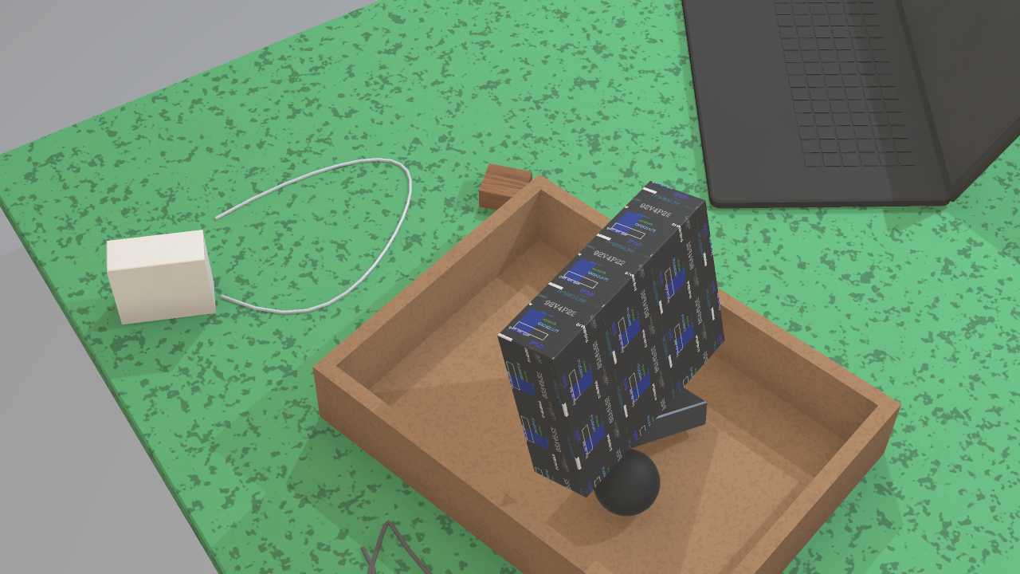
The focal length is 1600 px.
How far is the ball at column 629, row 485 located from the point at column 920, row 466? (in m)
roughly 0.27 m
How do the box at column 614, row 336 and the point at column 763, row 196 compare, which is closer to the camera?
The box at column 614, row 336 is closest.
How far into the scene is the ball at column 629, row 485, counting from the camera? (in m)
Maybe 1.32 m.
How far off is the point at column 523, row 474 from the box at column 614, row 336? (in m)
It's about 0.19 m.
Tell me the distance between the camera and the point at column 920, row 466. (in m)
Looks like 1.40 m.
